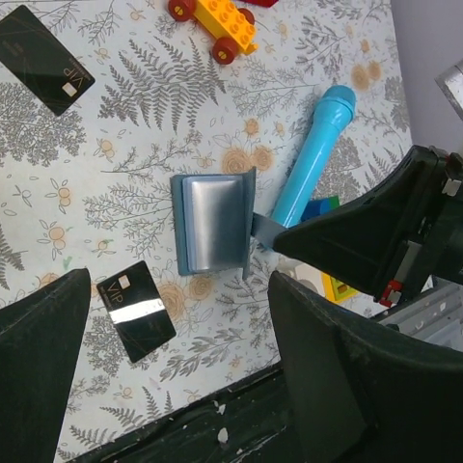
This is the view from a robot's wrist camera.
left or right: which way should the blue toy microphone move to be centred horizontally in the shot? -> Left
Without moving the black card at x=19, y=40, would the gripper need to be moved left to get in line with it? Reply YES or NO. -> YES
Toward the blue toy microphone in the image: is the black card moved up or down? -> Down
